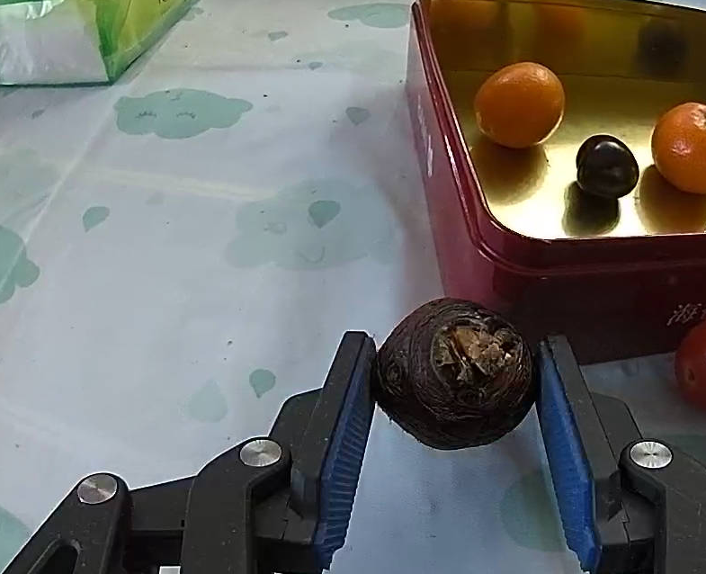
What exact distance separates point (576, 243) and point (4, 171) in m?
0.242

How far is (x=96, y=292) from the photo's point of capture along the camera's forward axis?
0.174 metres

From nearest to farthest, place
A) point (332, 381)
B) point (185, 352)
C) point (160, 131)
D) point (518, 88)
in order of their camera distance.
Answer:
1. point (332, 381)
2. point (185, 352)
3. point (518, 88)
4. point (160, 131)

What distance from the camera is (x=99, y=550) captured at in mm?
65

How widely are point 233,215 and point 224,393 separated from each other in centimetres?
7.3

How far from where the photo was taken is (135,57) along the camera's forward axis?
27.5 cm

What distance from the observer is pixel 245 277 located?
0.586 ft

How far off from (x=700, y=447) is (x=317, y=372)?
0.367 ft

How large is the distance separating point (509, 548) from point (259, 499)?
0.072m

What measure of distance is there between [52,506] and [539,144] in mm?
226

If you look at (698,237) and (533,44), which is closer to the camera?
(698,237)

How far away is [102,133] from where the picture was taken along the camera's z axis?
0.234 metres

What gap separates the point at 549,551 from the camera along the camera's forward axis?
0.388ft

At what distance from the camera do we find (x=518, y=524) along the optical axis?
0.124 metres

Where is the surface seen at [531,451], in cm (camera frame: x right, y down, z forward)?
(4.5, 4.5, 13.7)

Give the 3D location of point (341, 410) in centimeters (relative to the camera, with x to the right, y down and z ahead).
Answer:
(-0.3, 2.2, 9.8)

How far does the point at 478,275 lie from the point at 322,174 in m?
0.099

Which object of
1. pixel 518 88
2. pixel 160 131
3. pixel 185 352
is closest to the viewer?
pixel 185 352

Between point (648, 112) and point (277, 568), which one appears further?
point (648, 112)

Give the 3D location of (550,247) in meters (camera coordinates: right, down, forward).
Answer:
(0.044, -0.008, 0.118)

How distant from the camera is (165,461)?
5.40 inches

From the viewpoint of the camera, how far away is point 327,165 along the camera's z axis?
8.51 inches

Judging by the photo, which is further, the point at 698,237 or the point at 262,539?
the point at 698,237
